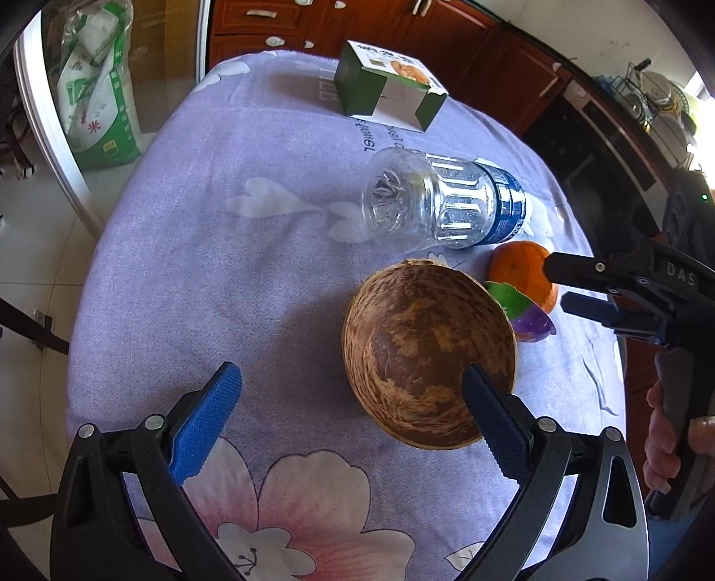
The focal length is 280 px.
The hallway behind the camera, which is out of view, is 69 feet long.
Q: depth of the purple flowered tablecloth near column 232, row 277
A: 14.2 centimeters
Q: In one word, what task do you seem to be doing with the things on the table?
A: Grasping
Q: Estimate how far from the lens pixel column 433, row 360 is.
A: 15.9 centimeters
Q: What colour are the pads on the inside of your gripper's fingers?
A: Blue
Q: What's the spatial distance between the purple flowered tablecloth near column 232, row 277 and the spot near column 521, row 268?
A: 19.8 centimeters
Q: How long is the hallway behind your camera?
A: The hallway is 69 feet long.
Q: What's the depth of the spot near column 521, row 268 in this frame?
A: 18.2 centimeters
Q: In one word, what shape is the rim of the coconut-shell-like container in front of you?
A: Round
